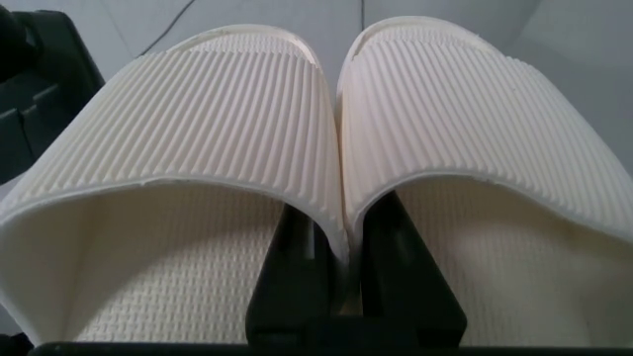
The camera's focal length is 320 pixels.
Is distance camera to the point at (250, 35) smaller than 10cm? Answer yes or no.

No

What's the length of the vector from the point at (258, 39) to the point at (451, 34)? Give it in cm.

10.4cm

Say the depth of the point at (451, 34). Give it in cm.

17.2cm

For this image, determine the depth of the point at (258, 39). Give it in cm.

17.7cm

